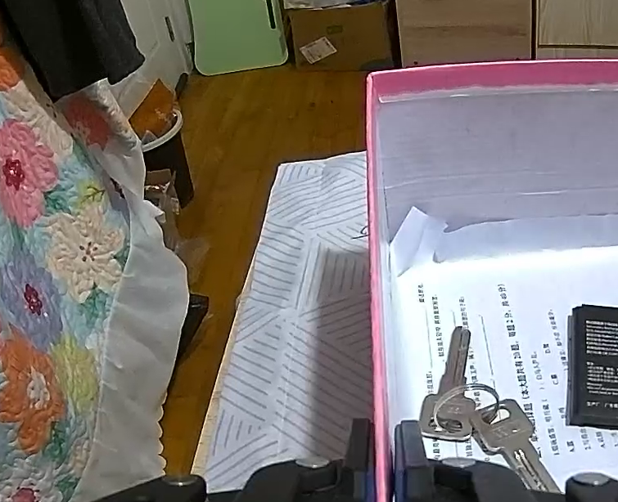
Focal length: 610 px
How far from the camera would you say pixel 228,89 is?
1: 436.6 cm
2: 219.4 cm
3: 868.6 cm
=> 2
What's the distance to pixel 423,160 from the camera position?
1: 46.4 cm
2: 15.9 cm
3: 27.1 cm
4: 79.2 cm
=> 3
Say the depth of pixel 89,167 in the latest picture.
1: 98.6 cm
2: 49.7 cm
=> 1
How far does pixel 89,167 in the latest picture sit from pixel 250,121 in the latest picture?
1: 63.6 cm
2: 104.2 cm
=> 2
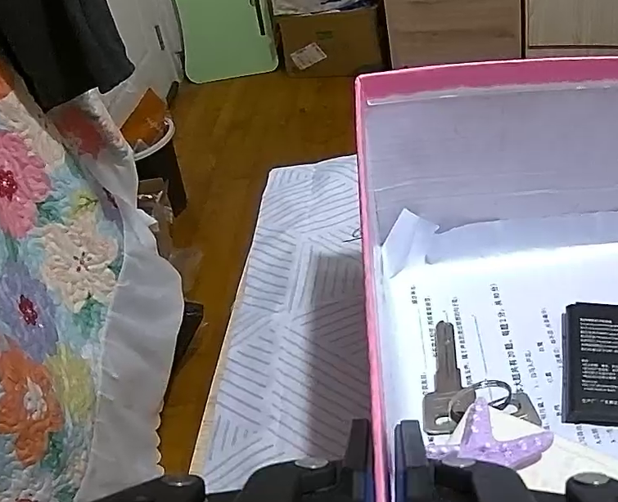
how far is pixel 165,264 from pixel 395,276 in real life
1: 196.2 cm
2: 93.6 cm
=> 2
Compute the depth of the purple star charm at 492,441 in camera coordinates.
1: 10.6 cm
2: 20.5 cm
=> 2
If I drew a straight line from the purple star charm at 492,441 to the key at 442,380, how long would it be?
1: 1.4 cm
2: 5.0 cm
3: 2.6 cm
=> 2
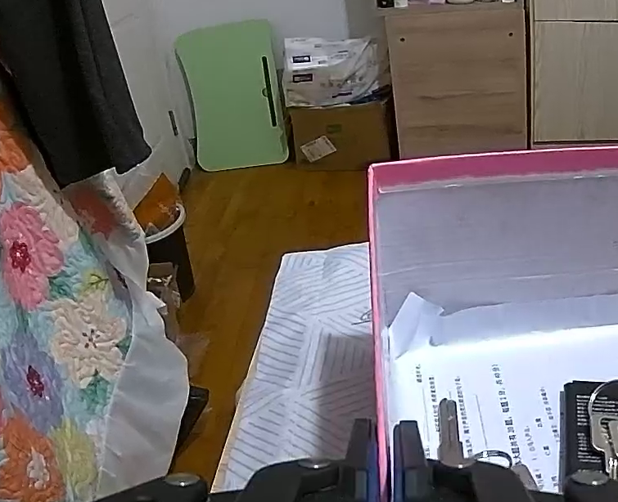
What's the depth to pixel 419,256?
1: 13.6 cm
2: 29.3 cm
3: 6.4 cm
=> 2
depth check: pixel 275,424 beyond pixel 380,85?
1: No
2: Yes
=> 1
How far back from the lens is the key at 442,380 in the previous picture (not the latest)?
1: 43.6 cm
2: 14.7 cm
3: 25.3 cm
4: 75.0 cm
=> 3
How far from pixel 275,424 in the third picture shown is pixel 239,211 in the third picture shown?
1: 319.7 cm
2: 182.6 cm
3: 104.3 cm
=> 2
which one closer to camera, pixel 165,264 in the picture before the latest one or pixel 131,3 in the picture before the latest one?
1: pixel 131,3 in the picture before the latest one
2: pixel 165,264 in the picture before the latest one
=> 2
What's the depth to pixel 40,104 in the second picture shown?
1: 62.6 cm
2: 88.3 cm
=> 2
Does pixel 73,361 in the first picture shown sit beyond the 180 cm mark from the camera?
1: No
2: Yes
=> 1
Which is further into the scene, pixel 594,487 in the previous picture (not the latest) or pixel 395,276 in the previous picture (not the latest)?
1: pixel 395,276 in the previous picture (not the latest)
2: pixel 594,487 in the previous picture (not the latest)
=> 1
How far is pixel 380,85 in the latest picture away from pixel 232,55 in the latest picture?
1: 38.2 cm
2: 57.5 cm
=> 2
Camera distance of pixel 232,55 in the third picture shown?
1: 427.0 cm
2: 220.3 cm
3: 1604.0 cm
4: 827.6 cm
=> 2
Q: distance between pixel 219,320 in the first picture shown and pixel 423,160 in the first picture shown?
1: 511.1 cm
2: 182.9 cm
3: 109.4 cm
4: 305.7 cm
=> 3
